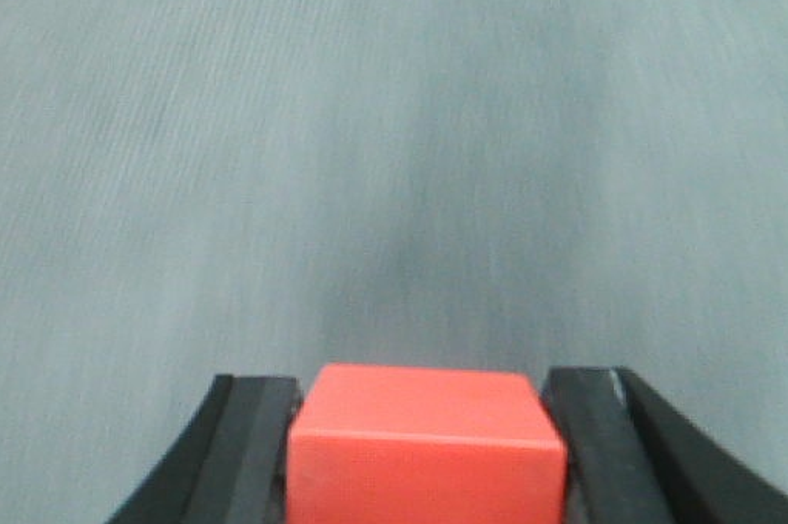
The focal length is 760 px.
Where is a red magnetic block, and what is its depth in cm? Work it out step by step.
Location: (424, 473)
Endpoints: (287, 487), (563, 487)
Size in the image = 563 − 287 = 276 px
Physical size ≈ 3.4 cm
Distance = focal length × physical size / size in the image = 760 × 3.4 / 276 = 9.4 cm
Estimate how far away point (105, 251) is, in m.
0.24
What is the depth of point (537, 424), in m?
0.10
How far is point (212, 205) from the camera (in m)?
0.24
